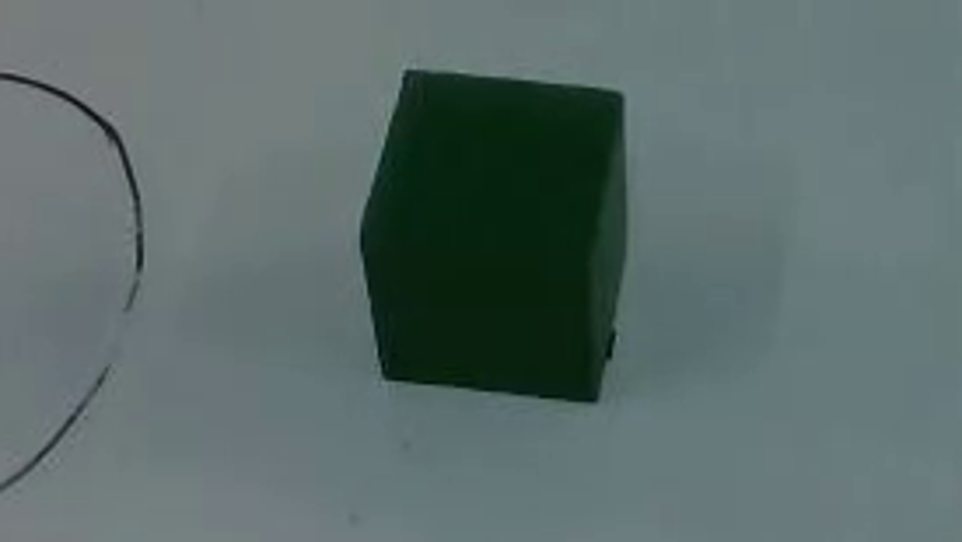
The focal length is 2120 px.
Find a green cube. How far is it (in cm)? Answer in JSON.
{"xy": [498, 197], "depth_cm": 44.3}
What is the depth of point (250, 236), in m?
0.508
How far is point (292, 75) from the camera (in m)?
0.542
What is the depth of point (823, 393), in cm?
47.1
